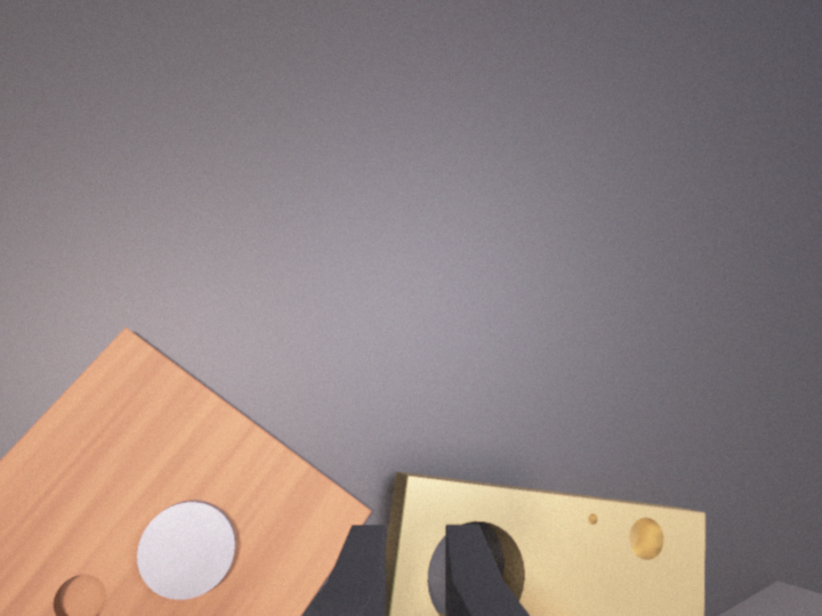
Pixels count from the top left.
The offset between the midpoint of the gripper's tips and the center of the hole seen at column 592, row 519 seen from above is 127 mm.
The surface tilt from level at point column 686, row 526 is 0 degrees.
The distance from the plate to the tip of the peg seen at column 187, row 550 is 9 mm.
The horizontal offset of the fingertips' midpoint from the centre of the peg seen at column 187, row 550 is 61 mm.
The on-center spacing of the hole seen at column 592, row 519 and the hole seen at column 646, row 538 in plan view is 31 mm.
